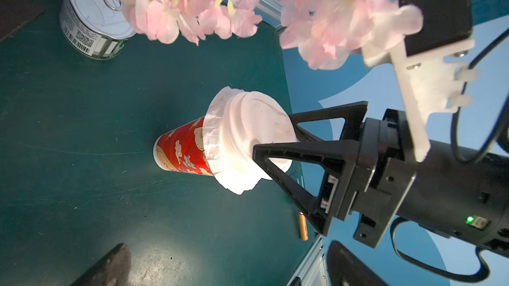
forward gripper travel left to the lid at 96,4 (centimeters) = 19.4
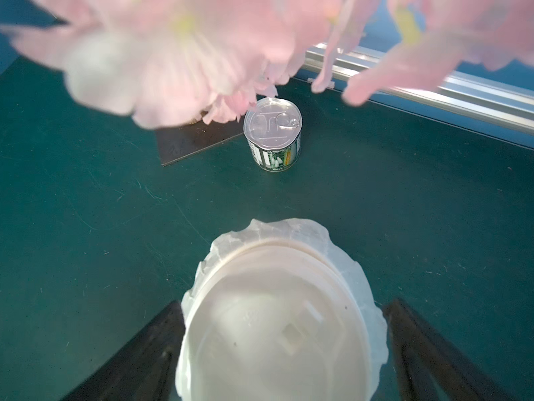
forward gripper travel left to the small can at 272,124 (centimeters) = 24.4
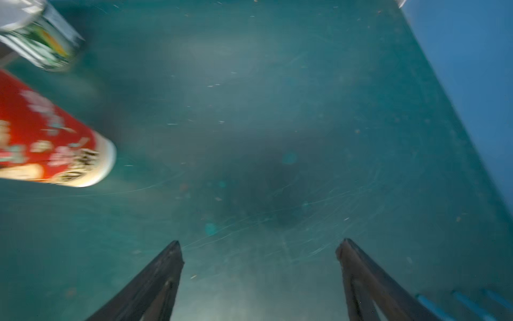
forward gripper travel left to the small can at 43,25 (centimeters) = 21.5
